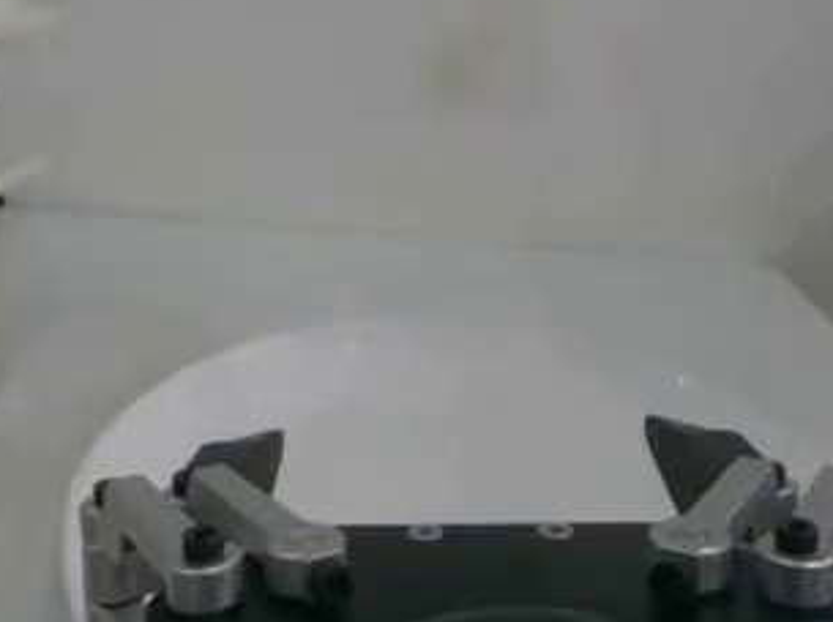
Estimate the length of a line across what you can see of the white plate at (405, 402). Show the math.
Real size ≈ 29.6 cm
Edge pixels: (113, 422), (774, 422)
Apparent size = 774 − 113 = 661 px
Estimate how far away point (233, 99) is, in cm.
68.7
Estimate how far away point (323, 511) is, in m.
0.369
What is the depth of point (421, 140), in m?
0.696
